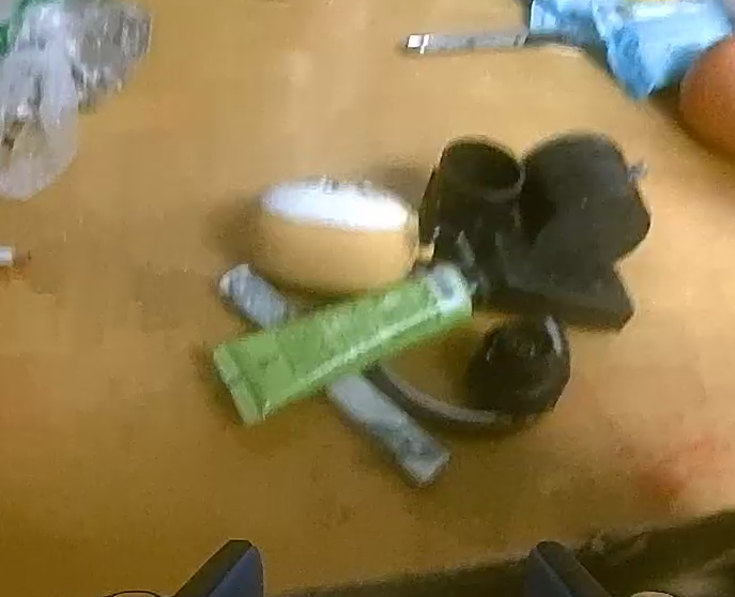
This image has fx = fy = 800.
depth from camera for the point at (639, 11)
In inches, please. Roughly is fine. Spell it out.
nineteen inches
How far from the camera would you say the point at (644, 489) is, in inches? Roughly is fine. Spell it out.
twelve inches
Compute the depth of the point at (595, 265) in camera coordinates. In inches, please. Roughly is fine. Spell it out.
fourteen inches
